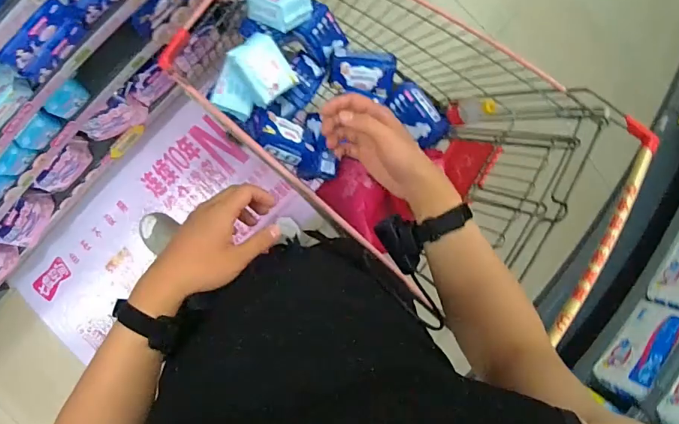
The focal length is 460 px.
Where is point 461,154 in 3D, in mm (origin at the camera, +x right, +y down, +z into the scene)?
(258, -114, 941)

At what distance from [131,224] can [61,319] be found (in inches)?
17.18

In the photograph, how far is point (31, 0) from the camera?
51.2 centimetres

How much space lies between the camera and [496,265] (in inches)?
18.33

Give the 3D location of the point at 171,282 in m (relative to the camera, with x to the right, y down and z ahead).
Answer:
(-0.159, 0.070, 0.418)

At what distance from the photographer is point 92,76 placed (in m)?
0.901

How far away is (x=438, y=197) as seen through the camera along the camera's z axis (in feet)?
1.660

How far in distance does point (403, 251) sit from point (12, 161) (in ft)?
2.829

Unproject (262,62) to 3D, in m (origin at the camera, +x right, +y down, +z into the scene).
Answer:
(-0.137, -0.276, 0.810)

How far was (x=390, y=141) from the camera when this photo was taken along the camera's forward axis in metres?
0.486

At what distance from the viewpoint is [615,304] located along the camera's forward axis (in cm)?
129.7

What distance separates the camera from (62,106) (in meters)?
0.864

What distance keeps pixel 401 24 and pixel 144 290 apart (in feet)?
2.266

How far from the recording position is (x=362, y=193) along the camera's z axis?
956 millimetres

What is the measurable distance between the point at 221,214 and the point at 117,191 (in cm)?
104.3

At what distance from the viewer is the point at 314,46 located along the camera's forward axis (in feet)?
3.083
